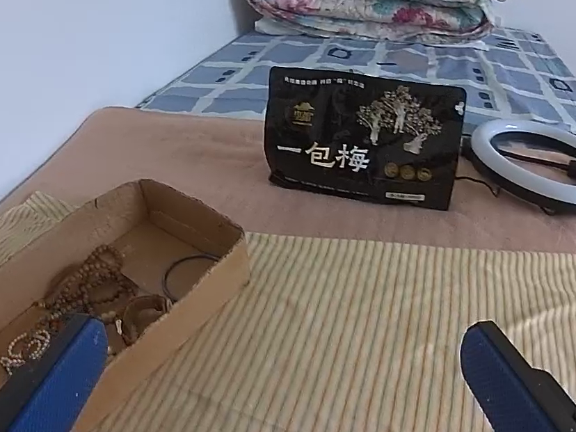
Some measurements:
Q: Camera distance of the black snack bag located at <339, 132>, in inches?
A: About 19.6 inches from the camera.
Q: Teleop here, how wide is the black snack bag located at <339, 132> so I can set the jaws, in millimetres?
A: My estimate is 147 millimetres.
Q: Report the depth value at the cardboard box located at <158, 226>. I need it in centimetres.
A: Approximately 47.9 centimetres.
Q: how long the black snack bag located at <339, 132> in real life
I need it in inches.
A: That's around 9.1 inches.
